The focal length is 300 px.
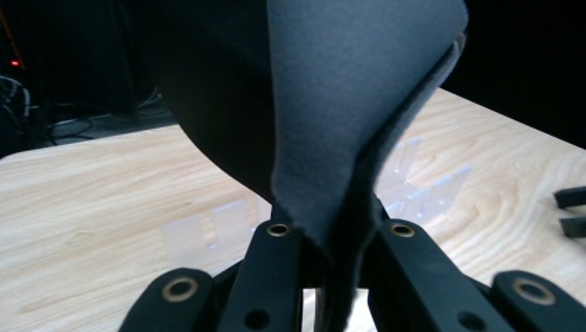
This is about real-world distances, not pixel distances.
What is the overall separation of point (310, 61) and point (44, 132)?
1.799 metres

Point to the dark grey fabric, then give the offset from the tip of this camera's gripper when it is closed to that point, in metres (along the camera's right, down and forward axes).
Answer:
[346, 104], offset (0.002, -0.020, -0.045)

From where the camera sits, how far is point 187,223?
0.224m

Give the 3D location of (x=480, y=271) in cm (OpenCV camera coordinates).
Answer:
(18.0, 10.1, 28.6)

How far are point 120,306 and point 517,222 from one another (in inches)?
16.42

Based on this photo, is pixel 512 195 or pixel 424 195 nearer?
pixel 424 195

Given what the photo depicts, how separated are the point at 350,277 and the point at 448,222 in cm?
30.5

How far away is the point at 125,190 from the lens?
33.1 centimetres

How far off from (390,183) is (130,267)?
292 mm

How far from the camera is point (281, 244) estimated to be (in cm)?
7.1

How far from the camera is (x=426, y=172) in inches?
16.25

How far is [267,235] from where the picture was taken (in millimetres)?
75

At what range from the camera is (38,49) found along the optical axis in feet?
4.076

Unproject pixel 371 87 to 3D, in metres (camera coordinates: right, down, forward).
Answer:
(0.017, -0.018, 0.068)

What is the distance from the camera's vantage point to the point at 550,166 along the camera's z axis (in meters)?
0.457

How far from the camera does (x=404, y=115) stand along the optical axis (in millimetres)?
73

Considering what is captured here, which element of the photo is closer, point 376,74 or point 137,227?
point 376,74

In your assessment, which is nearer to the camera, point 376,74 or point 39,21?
point 376,74

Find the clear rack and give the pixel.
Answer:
(415, 190)

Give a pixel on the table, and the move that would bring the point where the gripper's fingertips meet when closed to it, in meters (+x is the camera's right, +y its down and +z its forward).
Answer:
(89,192), offset (-0.232, 0.022, 0.210)
